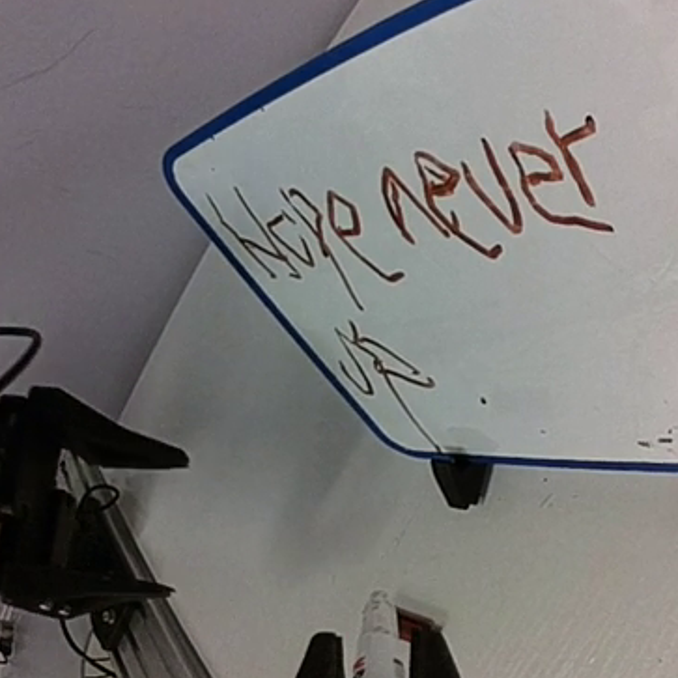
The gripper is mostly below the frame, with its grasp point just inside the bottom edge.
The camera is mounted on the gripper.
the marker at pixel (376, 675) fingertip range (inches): 0.4
